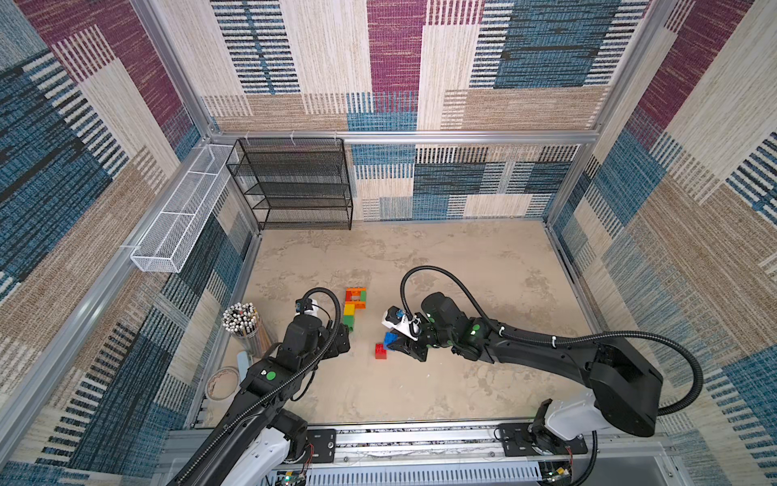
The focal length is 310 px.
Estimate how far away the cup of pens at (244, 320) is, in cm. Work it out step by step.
Physical size ≈ 10.6 cm
Endpoints: (229, 306), (258, 335)
Apparent size = sqrt((258 - 229)^2 + (335 - 306)^2) = 41 px
Depth = focal length * physical size / apparent size = 310 * 10.6 / 41 = 80.1 cm
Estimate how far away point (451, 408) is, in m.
0.806
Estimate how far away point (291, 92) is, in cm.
86.9
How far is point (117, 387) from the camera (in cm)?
63.5
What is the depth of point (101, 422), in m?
0.597
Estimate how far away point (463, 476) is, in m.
0.711
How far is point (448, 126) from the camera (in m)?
0.964
